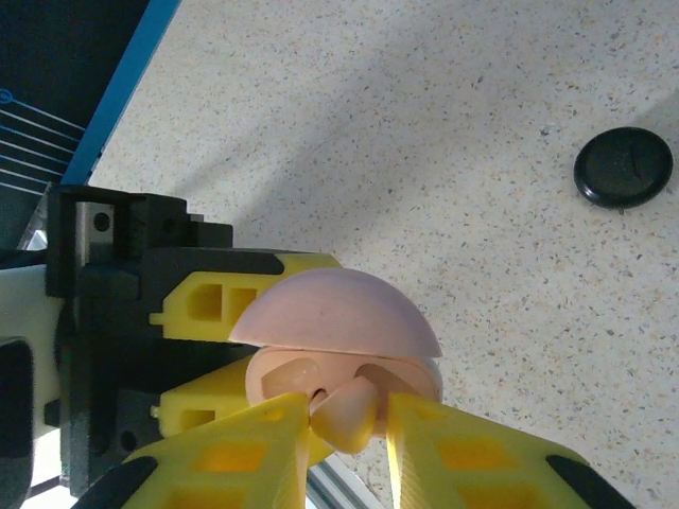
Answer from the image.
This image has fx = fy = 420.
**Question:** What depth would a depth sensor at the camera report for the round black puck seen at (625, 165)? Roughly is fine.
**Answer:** 239 mm.

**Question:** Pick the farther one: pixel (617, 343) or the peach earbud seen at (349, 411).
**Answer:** Pixel (617, 343).

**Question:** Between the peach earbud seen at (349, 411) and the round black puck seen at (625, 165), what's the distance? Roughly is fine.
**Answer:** 238 mm.

